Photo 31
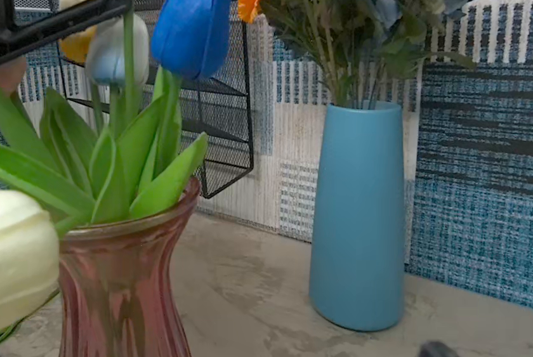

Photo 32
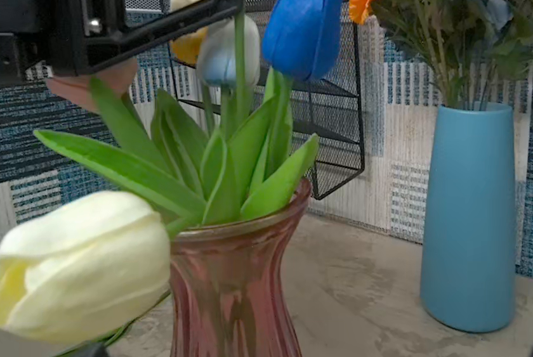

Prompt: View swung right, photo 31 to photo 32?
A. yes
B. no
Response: B.

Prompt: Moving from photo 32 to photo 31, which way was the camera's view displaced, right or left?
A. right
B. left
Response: A.

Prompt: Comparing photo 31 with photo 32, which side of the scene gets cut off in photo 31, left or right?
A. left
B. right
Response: A.

